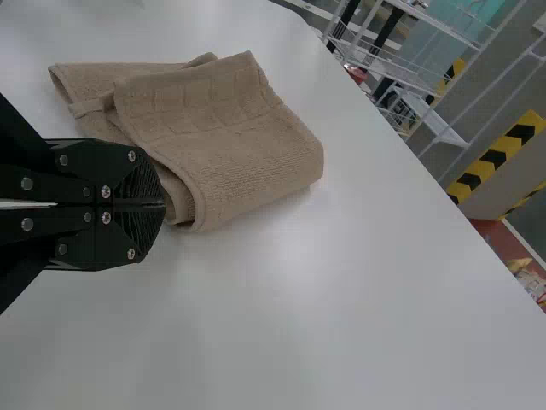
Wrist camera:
I'm checking: the towel at (221, 137) further than 200 mm from the camera? Yes or no? Answer: yes
Depth of point (246, 143) from the viewer? Reply in plain English. Answer: 315 mm or so.
Determine whether point (523, 110) is located at a distance greater than 3000 mm from the camera. Yes or no? Answer: no
From the camera's point of view, which is nearer: point (167, 228) or point (112, 317)? Reply in plain English. Answer: Point (112, 317) is nearer.
What is the distance between the camera and point (525, 91)? Reply in plain English. Answer: Depth: 1804 mm.
If I'm looking through this camera, how far away is point (250, 234)? Reply in plain English. Answer: Maybe 292 mm.
What is the depth value of point (200, 28)? Reply in plain English. Answer: The camera is 583 mm from point (200, 28).
